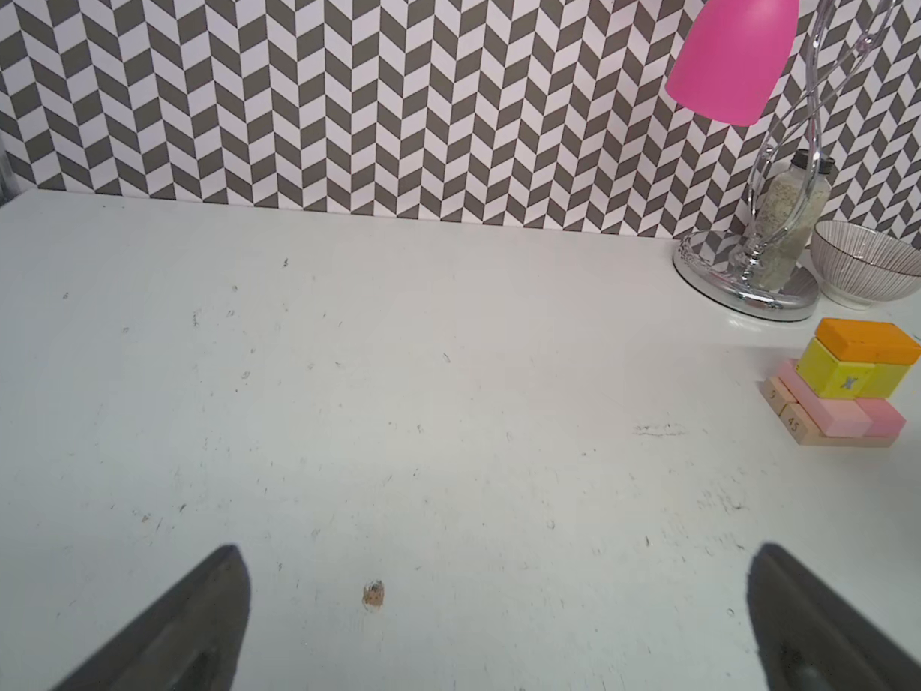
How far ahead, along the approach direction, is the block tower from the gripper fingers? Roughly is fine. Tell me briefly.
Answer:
Looks like 9 inches.
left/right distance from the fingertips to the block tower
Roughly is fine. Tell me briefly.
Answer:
Should be 9 inches to the right.
